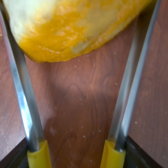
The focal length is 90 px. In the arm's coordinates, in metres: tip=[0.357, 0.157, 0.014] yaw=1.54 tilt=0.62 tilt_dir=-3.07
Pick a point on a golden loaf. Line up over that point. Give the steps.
Golden loaf: pixel (71, 29)
Spot straight below the gripper: (78, 134)
Offset right in the picture ≈ -0.002 m
Offset up in the picture ≈ 0.075 m
Picture right, in the arm's axes = (cos(yaw), sin(yaw)) = (cos(1.54), sin(1.54)) = (0.031, 1.000)
Picture up, in the arm's axes = (-sin(yaw), cos(yaw)) = (-1.000, 0.031)
Move = offset right · picture right + offset up · picture up = -0.002 · (0.031, 1.000) + 0.075 · (-1.000, 0.031) = (-0.075, 0.000) m
Goal = tip + move = (0.357, 0.157) + (-0.075, 0.000) = (0.282, 0.157) m
Length of the move = √((-0.075)² + 0.000²) = 0.075 m
Lined up to begin with (within 0.02 m)? 0.075 ≥ 0.02, so no
